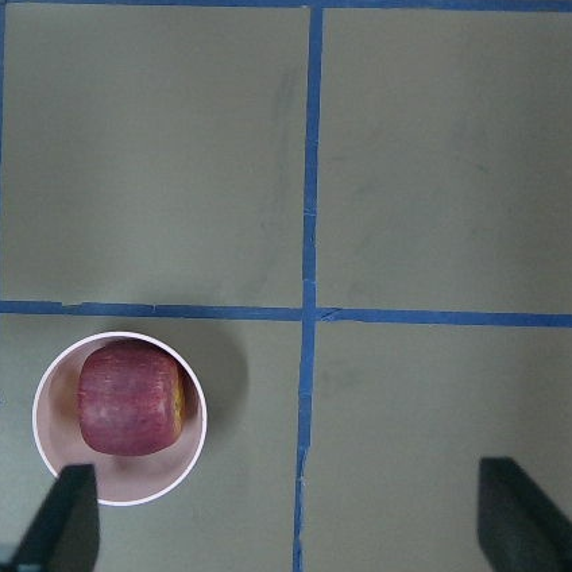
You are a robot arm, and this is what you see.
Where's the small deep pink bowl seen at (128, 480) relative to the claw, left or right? From what I can see, left.
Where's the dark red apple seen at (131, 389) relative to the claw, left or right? From what I can see, left.
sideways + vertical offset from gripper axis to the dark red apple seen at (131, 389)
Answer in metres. You'd move 0.084 metres to the left and 0.059 metres down.
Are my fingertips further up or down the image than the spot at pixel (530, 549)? The fingertips are further up in the image.
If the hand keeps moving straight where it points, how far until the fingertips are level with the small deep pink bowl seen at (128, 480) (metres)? Close to 0.276 metres.
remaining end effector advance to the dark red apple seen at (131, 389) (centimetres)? Looks like 24.6 centimetres.
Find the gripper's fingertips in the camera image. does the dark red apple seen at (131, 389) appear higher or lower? In the camera image, the dark red apple seen at (131, 389) appears higher than the gripper's fingertips.
